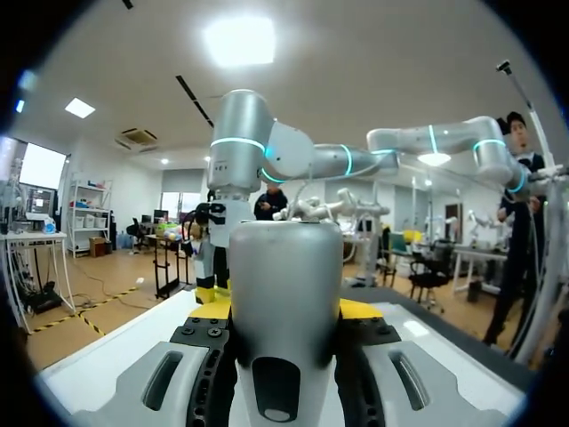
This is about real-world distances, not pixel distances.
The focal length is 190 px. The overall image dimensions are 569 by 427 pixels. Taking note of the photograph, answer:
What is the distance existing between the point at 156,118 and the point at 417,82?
152.13 inches

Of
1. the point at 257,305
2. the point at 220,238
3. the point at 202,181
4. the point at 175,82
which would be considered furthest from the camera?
the point at 202,181

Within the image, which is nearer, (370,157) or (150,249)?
(370,157)

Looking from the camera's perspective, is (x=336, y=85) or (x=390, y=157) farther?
(x=336, y=85)

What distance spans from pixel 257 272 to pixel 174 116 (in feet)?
11.187

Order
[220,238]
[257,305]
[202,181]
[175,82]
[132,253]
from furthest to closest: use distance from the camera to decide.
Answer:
[202,181] > [132,253] > [175,82] > [220,238] > [257,305]

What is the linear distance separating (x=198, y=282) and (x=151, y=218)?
5.609 meters

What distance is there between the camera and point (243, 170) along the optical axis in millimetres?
282

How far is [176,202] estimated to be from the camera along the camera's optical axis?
462.9 cm

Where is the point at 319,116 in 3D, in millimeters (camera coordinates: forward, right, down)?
(2609, 478, -1610)

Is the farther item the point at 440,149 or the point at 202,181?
the point at 202,181

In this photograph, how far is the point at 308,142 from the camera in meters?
0.367

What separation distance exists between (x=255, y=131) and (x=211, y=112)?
2.881m

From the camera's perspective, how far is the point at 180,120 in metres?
2.514

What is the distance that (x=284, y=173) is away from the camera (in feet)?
1.179

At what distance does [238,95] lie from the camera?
269mm

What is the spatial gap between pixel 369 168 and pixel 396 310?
40.2 centimetres

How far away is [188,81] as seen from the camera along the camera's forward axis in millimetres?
1618

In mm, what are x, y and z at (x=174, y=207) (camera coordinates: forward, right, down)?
(4605, -3215, -344)

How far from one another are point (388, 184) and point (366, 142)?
237.0 cm

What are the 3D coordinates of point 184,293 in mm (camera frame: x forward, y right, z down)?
(415, -275, 193)

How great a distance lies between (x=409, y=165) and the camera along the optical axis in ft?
12.740

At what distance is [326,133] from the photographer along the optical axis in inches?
122.77
